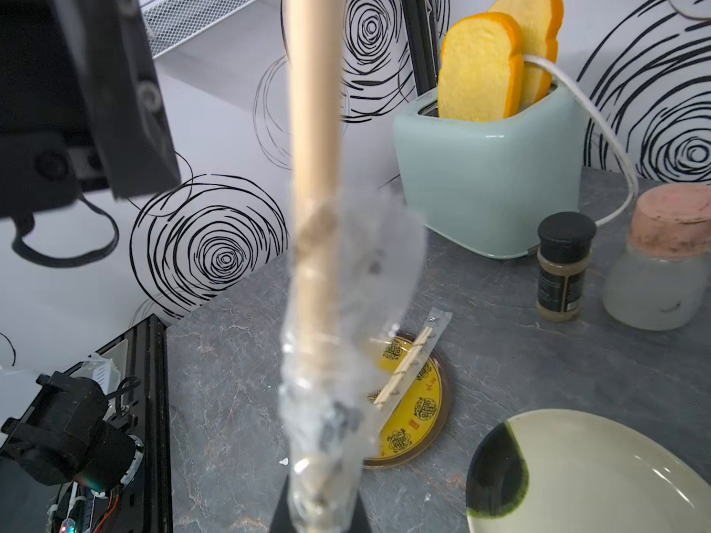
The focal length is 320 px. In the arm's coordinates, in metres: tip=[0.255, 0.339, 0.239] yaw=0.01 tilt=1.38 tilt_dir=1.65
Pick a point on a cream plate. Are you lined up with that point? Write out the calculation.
Cream plate: at (612, 496)
Going straight down, the gripper lands: below the picture
Error right in the picture ~ 0.141 m
Error up in the picture ~ 0.051 m
Picture right, in the arm's axes = (cos(yaw), sin(yaw)) = (cos(0.01), sin(0.01)) = (1.000, 0.010)
Picture up, in the arm's axes = (-sin(yaw), cos(yaw)) = (-0.010, 1.000)
Move = error right * picture right + error up * picture up = 0.141 * (1.000, 0.010) + 0.051 * (-0.010, 1.000) = (0.140, 0.052) m
New position = tip + move = (0.255, 0.339) + (0.140, 0.052) = (0.395, 0.391) m
Distance to move = sqrt(0.140**2 + 0.052**2) = 0.149 m
Lined up (within 0.02 m)? 0.149 >= 0.02, so no
